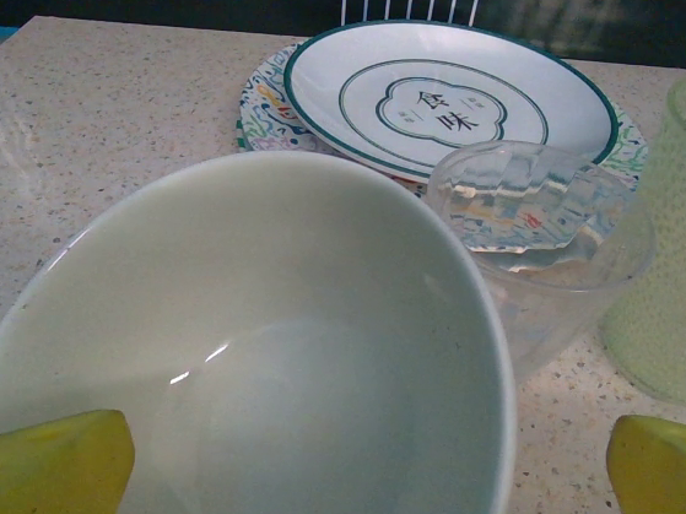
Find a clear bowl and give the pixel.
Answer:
(545, 218)

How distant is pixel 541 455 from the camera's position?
0.174 m

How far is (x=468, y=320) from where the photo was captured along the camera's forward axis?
0.286ft

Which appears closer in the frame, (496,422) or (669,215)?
(496,422)

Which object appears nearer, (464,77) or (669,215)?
(669,215)

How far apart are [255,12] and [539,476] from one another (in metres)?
0.404

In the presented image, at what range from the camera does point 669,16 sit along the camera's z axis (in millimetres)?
405

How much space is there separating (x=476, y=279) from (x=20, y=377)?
9.2 cm

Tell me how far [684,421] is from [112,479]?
20.7 centimetres

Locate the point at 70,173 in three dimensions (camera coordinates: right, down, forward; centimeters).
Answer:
(-15.2, -4.7, 27.2)

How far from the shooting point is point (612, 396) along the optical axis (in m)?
0.193

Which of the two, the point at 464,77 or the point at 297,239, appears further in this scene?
the point at 464,77

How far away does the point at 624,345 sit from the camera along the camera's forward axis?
20.1cm

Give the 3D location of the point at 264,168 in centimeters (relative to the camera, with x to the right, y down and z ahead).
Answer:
(-1.8, -2.0, 10.9)

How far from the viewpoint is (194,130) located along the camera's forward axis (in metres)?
0.309

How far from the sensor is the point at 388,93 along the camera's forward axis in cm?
31.5

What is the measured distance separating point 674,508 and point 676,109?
12.6 centimetres

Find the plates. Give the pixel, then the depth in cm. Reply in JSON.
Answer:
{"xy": [448, 102], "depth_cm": 31.4}

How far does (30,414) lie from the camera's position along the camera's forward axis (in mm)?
97
